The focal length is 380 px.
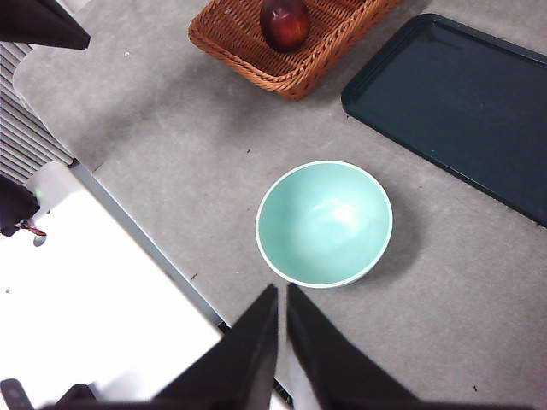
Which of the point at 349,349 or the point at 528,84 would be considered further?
the point at 528,84

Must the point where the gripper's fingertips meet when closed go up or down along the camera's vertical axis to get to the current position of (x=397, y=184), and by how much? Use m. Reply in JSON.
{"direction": "up", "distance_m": 0.050}

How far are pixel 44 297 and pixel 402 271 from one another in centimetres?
40.3

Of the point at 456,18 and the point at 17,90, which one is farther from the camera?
the point at 17,90

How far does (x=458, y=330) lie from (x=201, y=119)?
0.378 m

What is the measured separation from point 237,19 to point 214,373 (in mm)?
529

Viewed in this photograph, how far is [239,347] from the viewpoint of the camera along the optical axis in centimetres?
8.3

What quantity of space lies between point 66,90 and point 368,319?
1.851 feet

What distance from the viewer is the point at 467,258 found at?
34.4 centimetres

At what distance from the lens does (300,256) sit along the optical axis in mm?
375

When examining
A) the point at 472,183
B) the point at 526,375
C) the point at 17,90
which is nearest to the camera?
the point at 526,375

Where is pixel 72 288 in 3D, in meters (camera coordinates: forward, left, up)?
(0.446, 0.239, -0.097)

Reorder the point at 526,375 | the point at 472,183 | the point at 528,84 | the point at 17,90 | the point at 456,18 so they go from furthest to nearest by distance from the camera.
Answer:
the point at 17,90
the point at 456,18
the point at 528,84
the point at 472,183
the point at 526,375

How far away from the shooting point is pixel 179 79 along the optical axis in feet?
1.795

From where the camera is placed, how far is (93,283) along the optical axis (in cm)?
44.1

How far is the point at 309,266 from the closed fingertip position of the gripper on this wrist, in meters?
0.246

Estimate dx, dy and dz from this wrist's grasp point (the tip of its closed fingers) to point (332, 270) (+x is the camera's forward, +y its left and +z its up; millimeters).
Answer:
(235, -47, -32)

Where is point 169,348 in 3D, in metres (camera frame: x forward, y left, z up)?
(0.385, 0.110, -0.144)

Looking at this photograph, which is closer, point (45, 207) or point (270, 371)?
point (270, 371)

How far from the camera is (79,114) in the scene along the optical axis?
572 millimetres

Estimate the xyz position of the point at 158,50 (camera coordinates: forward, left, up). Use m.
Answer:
(0.586, 0.184, 0.232)

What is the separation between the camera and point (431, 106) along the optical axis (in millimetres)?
415

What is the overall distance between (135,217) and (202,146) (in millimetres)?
119

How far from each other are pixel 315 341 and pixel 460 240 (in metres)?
0.309

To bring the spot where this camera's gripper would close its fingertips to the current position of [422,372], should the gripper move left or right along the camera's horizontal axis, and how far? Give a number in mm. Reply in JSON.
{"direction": "right", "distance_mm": 115}

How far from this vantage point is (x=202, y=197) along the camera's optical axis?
45.0 centimetres

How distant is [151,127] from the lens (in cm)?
52.1
